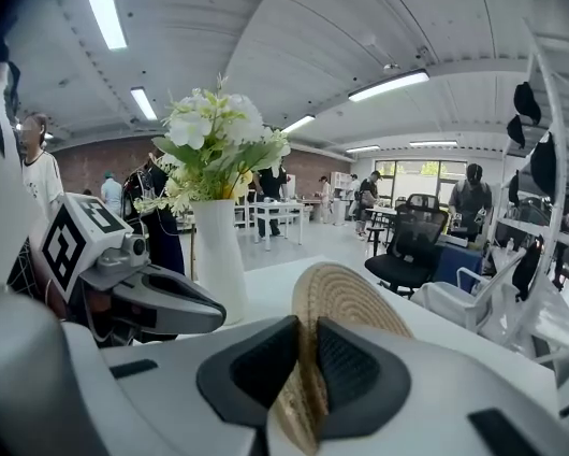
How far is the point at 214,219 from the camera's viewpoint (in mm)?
251

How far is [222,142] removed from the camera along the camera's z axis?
0.453 feet

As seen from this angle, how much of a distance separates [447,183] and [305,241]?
4.97 meters

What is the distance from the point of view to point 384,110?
2.58m

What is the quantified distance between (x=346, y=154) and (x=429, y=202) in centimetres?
485.8

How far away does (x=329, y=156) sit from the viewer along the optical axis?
5304mm

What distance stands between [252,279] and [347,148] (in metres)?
5.74

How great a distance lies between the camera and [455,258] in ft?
2.95

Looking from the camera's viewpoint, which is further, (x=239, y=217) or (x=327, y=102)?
(x=239, y=217)

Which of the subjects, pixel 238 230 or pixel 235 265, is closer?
pixel 235 265

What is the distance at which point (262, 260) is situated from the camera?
8.307 ft

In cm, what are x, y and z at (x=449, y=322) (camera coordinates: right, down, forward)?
(37.6, 21.7, 22.2)

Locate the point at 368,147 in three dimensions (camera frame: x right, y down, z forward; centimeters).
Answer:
(256.5, -256.5, 438.2)

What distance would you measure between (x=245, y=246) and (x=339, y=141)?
445.6 cm

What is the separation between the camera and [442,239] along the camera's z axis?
45.12 inches

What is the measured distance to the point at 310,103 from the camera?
2.97m

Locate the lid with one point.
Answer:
(355, 295)
